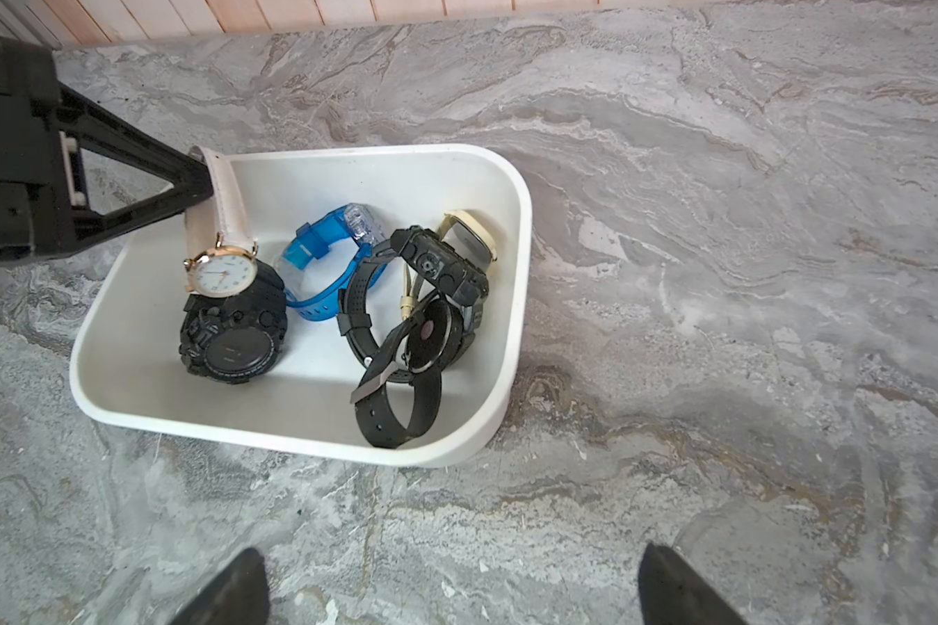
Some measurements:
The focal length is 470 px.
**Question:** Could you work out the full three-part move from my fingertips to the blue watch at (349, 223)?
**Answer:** Left: 7.1 centimeters, up: 0.2 centimeters, forward: 22.2 centimeters

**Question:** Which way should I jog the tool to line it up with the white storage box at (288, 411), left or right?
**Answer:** Left

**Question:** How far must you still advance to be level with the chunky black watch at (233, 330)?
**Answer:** 16.7 centimeters

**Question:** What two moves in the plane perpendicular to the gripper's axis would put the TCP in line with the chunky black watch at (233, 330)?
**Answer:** Left: 12.9 centimeters, down: 4.0 centimeters

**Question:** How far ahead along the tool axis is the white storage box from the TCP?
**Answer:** 16.0 centimeters

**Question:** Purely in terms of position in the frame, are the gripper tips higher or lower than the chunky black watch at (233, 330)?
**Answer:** Lower

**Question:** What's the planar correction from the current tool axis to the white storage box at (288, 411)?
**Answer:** Left: 10.3 centimeters, down: 8.7 centimeters

